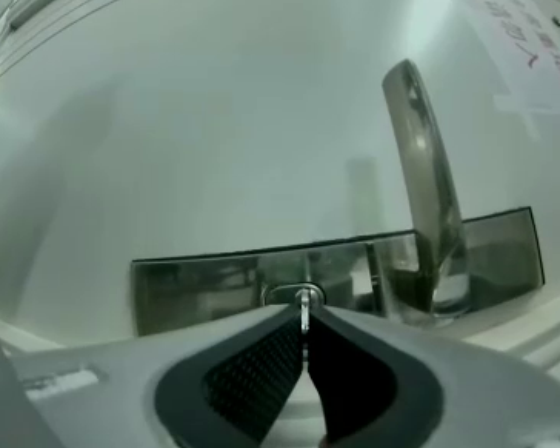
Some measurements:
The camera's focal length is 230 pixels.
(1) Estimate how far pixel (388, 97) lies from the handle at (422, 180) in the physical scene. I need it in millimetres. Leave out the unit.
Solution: 52
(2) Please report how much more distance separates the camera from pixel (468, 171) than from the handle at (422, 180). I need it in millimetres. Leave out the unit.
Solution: 52
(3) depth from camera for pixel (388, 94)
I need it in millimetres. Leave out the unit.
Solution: 106
